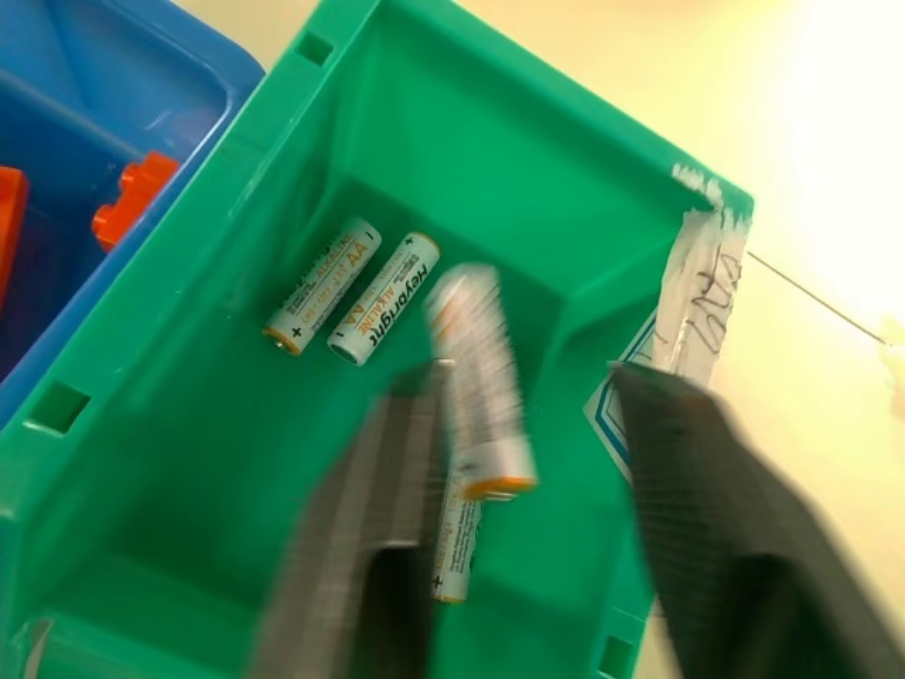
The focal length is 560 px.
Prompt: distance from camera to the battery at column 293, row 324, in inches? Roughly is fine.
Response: 7

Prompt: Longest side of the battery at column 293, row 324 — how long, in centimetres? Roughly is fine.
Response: 5

